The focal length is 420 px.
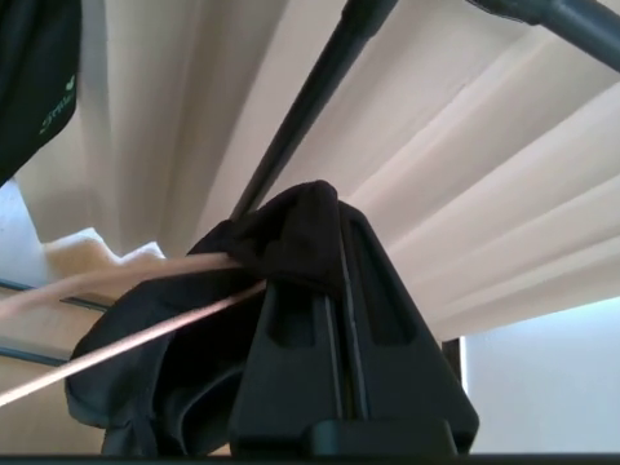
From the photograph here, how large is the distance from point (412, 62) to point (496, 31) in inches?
3.78

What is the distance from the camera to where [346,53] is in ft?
0.762

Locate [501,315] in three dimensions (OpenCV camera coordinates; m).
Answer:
(0.511, 0.221, 1.134)

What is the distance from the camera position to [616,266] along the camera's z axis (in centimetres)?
87.3

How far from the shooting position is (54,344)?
3.263 feet

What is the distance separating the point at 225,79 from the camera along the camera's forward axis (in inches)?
23.33

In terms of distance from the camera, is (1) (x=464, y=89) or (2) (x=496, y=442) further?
(2) (x=496, y=442)

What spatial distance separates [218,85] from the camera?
60.5cm

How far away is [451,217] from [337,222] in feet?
2.472

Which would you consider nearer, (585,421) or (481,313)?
(585,421)

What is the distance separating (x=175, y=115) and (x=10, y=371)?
73.7 cm

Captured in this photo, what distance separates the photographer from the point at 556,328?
998 mm

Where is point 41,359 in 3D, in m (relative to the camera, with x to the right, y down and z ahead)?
(-0.633, 0.301, 0.963)

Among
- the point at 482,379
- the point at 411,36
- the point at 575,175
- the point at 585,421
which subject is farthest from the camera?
the point at 482,379

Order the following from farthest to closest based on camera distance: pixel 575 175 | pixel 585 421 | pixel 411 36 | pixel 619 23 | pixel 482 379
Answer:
pixel 482 379
pixel 585 421
pixel 575 175
pixel 411 36
pixel 619 23

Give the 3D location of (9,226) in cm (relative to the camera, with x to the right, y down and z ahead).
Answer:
(-77.1, -1.5, 104.3)

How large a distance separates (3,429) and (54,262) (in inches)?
15.59

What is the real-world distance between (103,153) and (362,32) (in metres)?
0.753

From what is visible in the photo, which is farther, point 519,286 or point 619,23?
point 519,286

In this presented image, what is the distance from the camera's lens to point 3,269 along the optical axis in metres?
1.007

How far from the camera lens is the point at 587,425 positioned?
0.883m

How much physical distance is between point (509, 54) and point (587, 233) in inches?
18.11

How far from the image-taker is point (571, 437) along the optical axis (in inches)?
35.69
